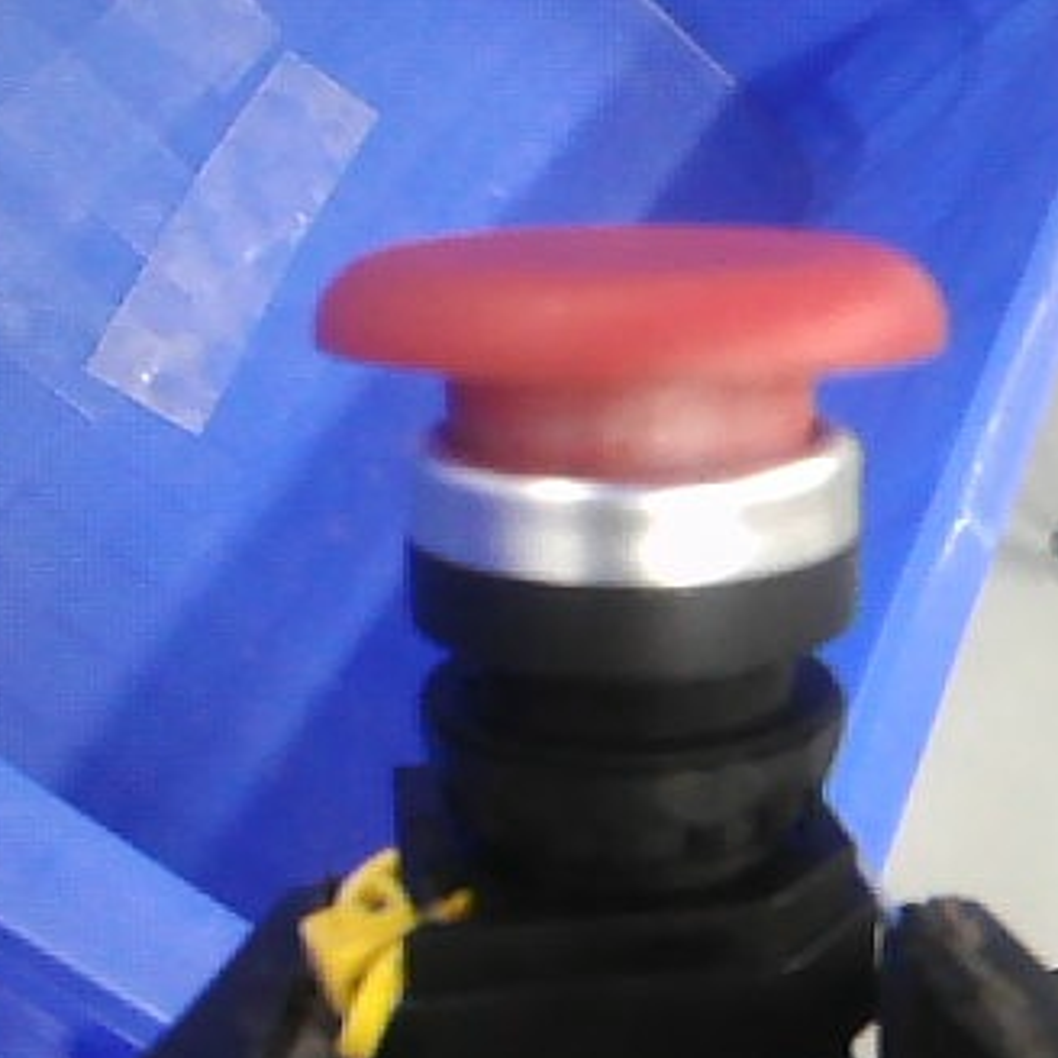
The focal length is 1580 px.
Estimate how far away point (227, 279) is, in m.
0.41
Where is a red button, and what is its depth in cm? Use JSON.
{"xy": [604, 353], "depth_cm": 9.3}
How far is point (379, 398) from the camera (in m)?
0.42
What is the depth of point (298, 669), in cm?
37.9
